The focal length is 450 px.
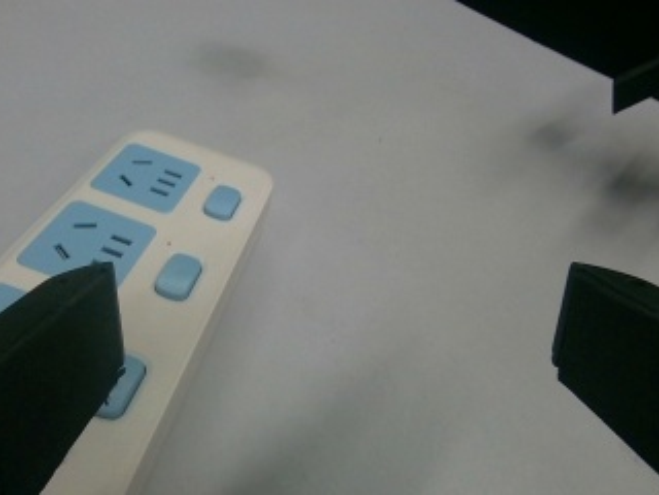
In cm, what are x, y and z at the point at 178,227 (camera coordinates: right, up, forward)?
(-5.8, 0.7, 16.7)

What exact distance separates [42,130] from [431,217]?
21.6 centimetres

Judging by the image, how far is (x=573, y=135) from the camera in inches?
15.27

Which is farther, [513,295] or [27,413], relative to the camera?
[513,295]

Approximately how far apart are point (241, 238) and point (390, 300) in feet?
0.258

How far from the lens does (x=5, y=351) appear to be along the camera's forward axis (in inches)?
2.17

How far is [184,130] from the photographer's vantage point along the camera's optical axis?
0.830ft

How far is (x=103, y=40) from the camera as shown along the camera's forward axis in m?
0.293

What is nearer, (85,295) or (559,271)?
(85,295)

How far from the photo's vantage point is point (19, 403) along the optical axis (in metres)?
0.057

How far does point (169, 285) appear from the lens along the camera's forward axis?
5.81 inches

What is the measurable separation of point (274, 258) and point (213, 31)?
0.227 metres

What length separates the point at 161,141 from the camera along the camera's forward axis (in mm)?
199

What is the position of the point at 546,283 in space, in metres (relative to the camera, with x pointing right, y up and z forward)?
(0.118, -0.020, 0.252)

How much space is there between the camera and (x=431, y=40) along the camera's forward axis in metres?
0.447

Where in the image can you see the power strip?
[116,271]

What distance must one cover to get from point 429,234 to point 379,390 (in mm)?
103

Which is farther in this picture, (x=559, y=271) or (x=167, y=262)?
(x=559, y=271)
